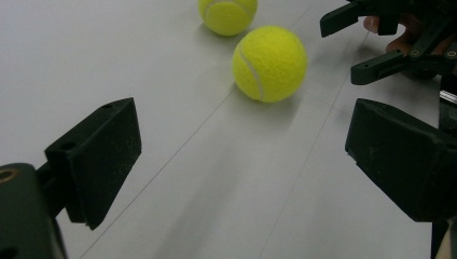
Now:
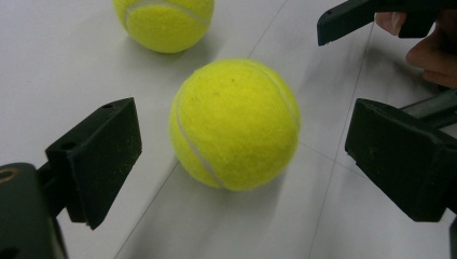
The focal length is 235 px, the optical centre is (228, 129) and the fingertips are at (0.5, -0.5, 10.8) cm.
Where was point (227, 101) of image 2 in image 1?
[269, 39]
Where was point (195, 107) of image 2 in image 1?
[252, 42]
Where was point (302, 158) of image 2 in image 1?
[309, 101]
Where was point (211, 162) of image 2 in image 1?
[257, 70]
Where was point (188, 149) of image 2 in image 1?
[245, 66]
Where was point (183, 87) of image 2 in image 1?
[243, 38]
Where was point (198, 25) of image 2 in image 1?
[248, 16]
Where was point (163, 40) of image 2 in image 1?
[227, 24]
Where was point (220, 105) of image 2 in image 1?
[265, 40]
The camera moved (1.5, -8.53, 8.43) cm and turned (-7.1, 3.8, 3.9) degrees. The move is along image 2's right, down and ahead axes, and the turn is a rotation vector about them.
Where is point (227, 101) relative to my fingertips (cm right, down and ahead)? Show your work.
In image 1: (269, 39)
Lens distortion: small
Without the rotation = (269, 39) rotated by (7.1, -3.8, -3.9) degrees = (247, 3)
Shift in y = 3 - 101 = -98 px
Pixels from centre = 3 - 129 = -126 px
Depth = (focal length × move down - pixels from centre × move ahead) / shift = (235 × (-8.53) - (-126) × 8.43) / (-98) = (-2004.55 - (-1062.18)) / (-98) = -942.37 / (-98) = 9.6 cm
Right of the camera = (x - centre x) × depth / focal length = (227 - 228) × 9.6 / 235 = 0.0 cm
Down from the camera = (y - centre y) × depth / focal length = (101 - 129) × 9.6 / 235 = -1.1 cm
From the fingertips = (right, down, depth) - fingertips = (0.0, -1.1, 9.6) - (0.5, -0.5, 10.8) = (-0.5, -0.6, -1.2) cm
Between the fingers? yes
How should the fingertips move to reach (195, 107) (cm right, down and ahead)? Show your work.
In image 1: (252, 42)
Lens distortion: small
Without the rotation = (252, 42) rotated by (7.1, -3.8, -3.9) degrees = (230, 7)
Shift in y = 7 - 107 = -100 px
Pixels from centre = 7 - 129 = -122 px
Depth = (focal length × move down - pixels from centre × move ahead) / shift = (235 × (-8.53) - (-122) × 8.43) / (-100) = (-2004.55 - (-1028.46)) / (-100) = -976.09 / (-100) = 9.8 cm
Right of the camera = (x - centre x) × depth / focal length = (195 - 228) × 9.8 / 235 = -1.4 cm
Down from the camera = (y - centre y) × depth / focal length = (107 - 129) × 9.8 / 235 = -0.9 cm
From the fingertips = (right, down, depth) - fingertips = (-1.4, -0.9, 9.8) - (0.5, -0.5, 10.8) = (-1.9, -0.4, -1.0) cm
Between the fingers? yes
